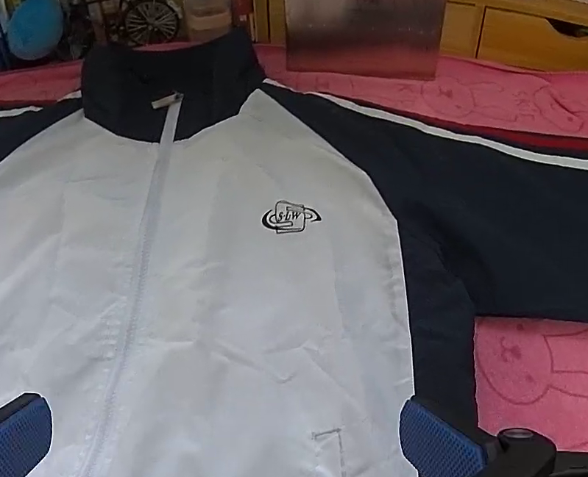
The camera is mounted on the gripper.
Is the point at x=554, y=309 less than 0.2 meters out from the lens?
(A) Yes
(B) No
B
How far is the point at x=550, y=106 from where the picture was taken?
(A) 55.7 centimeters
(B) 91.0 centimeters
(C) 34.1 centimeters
A
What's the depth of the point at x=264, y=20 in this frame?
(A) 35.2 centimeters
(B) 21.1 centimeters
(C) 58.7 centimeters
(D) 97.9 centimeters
C
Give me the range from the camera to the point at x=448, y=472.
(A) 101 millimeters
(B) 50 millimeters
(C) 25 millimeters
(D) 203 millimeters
A
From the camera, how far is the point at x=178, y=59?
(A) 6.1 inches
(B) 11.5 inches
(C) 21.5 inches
C
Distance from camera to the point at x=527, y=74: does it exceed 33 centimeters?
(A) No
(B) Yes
B
